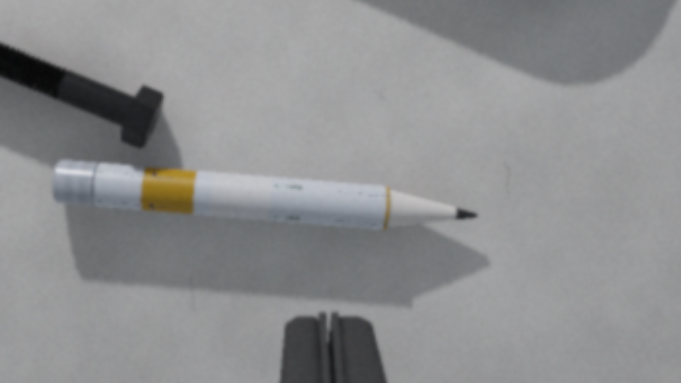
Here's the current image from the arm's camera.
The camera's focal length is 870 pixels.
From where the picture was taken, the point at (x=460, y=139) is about 265 millimeters away.
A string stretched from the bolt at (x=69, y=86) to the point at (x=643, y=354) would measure 192 millimeters.
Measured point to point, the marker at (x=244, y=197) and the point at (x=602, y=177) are 109 millimeters apart.
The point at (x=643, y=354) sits 278 millimeters from the camera.
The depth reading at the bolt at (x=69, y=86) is 242 millimeters.
